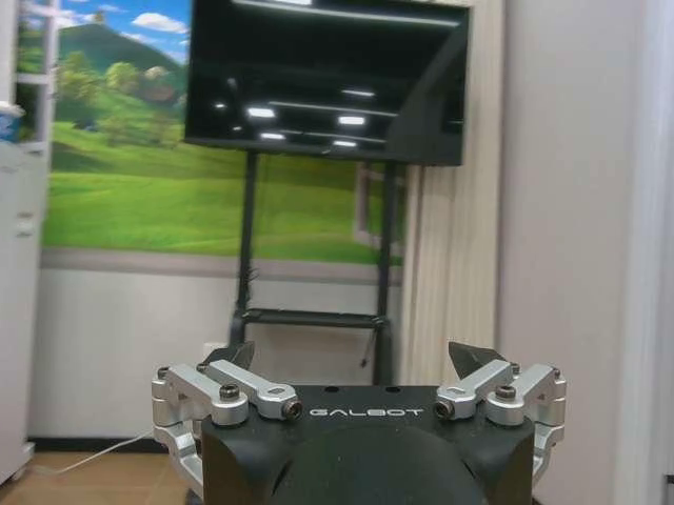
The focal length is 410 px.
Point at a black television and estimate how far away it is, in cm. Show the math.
Position in the image: (354, 79)
Edges: (190, 67), (464, 85)
Size in the image = sqrt((464 - 190)**2 + (85 - 67)**2) = 275 px
Physical size ~ 93.9 cm
Depth = focal length * physical size / size in the image = 410 * 93.9 / 275 = 140.0 cm
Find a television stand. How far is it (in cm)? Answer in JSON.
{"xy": [244, 316], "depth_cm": 140.9}
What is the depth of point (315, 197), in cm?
164.6
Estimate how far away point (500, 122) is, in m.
1.636
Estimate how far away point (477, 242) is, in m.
1.587
